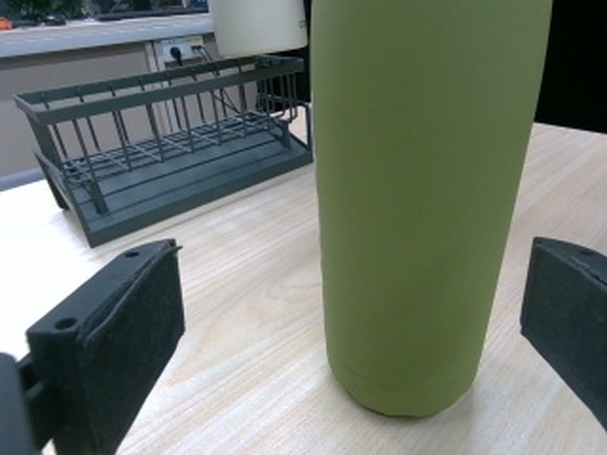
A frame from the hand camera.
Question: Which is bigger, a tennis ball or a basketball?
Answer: A basketball is bigger than a tennis ball.

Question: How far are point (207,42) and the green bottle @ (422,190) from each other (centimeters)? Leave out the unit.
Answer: 168.1

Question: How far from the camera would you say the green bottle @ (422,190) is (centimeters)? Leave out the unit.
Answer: 11.5

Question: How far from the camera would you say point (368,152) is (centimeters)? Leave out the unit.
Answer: 11.4

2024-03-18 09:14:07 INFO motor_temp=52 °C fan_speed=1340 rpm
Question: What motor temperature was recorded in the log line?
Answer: 52 °C

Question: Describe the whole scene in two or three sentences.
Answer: A tall olive-green cylinder stands upright on a pale wood-grain surface, between two dark gripper jaws. Behind it to the left is a dark wire rack with a flat base, and a white object is partly visible at the top. A power outlet and a light-coloured ledge can be seen further back.

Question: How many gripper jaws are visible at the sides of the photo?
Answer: There are two gripper jaws.

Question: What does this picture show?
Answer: It shows a robot gripper's view of a green cylindrical object on a light wooden tabletop, with a dark wire rack behind it.

